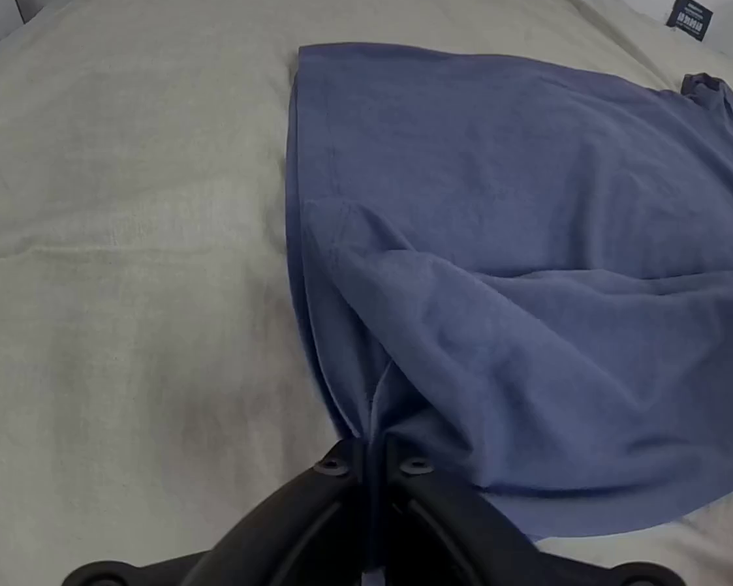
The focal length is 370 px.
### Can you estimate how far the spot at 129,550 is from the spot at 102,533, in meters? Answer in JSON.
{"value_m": 0.014}

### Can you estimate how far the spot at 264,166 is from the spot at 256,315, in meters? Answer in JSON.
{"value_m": 0.089}

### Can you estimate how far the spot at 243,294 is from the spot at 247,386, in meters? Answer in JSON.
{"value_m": 0.040}

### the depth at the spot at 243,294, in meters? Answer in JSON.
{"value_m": 0.155}

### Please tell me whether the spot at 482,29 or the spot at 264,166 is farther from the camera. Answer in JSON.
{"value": "spot at 482,29"}

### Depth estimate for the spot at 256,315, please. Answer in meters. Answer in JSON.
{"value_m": 0.151}

